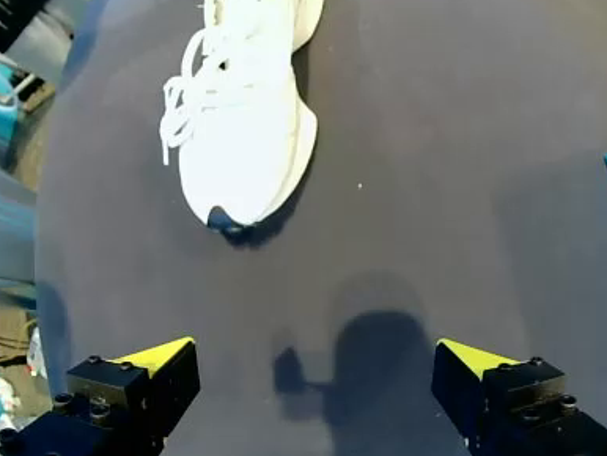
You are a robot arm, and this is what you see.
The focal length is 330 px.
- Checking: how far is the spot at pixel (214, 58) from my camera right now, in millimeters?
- About 221 mm from the camera.
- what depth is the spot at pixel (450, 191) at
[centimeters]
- It's about 23.9 cm away.
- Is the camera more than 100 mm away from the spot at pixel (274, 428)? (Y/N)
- Y.
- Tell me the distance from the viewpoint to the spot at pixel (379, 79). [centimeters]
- It's about 27.3 cm away.
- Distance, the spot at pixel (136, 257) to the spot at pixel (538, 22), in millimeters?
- approx 503 mm
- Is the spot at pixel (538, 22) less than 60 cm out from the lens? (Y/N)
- Y.
